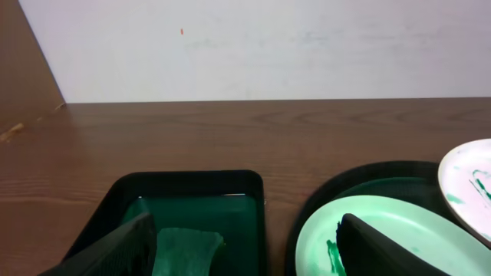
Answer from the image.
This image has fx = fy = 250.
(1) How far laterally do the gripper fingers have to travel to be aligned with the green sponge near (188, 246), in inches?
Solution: Should be 2.2 inches to the left.
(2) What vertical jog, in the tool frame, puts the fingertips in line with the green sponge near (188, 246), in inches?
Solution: It's 5.1 inches down in the gripper's frame.
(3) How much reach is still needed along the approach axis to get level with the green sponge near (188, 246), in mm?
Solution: 100 millimeters.
